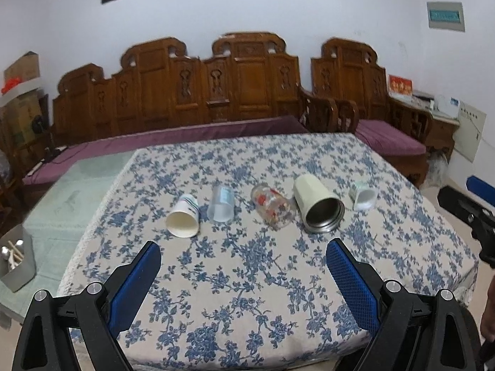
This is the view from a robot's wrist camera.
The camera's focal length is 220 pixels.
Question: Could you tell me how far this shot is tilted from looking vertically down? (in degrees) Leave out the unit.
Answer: 56

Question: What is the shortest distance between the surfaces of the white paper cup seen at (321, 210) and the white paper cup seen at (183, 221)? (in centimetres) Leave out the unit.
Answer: 20.8

